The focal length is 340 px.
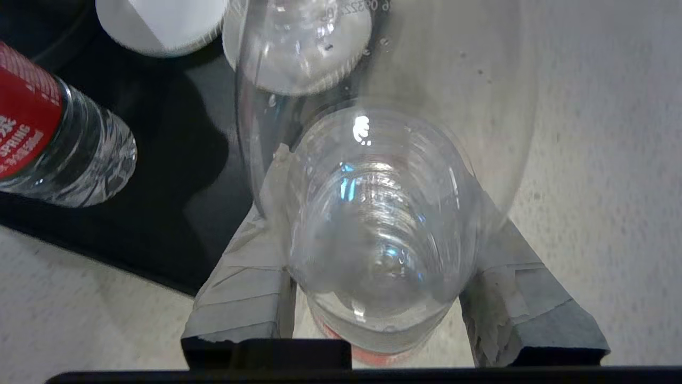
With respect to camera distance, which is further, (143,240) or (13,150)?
(143,240)

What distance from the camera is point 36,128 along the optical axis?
158 mm

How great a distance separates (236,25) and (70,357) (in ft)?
0.781

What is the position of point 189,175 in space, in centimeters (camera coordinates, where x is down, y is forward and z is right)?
(-1.2, 22.4, -10.0)

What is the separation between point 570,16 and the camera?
23.7cm

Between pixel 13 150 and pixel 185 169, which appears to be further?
pixel 185 169

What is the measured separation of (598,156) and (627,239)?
5.2 centimetres

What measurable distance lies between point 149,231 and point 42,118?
3.31 inches

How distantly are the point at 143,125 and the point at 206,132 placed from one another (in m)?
0.046

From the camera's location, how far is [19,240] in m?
0.218

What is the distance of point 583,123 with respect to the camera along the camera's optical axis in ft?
0.714

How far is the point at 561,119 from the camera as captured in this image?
220 mm

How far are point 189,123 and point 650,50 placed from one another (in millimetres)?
314

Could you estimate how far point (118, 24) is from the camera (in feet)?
0.831

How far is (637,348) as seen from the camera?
0.182 meters

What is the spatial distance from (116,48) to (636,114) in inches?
14.34

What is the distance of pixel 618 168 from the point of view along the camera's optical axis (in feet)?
0.685

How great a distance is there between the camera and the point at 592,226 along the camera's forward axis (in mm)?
201

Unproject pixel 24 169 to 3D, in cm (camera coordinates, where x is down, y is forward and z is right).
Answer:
(-1.2, 16.5, -15.5)

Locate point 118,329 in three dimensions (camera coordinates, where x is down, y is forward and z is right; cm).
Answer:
(7.9, 19.7, -13.1)

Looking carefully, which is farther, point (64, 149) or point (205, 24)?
point (205, 24)
